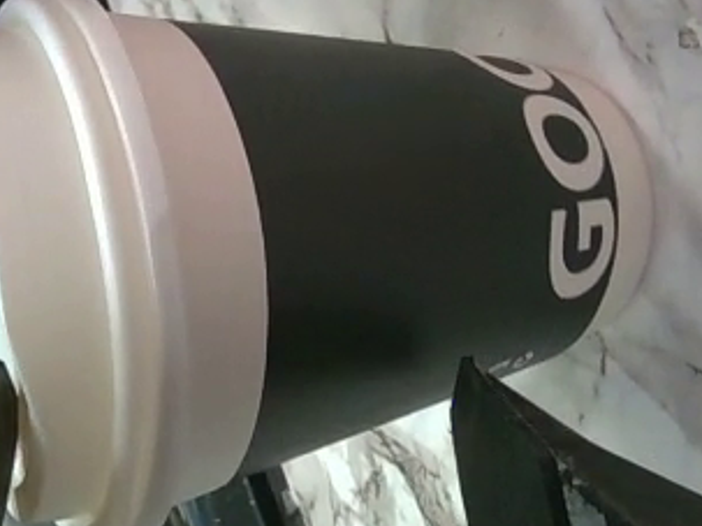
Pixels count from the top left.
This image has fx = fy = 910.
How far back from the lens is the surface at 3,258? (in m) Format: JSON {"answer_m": 0.112}
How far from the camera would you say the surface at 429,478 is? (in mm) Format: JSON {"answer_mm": 257}
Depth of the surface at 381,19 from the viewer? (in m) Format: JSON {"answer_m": 0.248}
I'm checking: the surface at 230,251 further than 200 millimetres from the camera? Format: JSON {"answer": false}
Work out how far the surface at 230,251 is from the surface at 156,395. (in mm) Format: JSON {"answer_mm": 22}
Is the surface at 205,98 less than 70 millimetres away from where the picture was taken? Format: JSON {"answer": false}
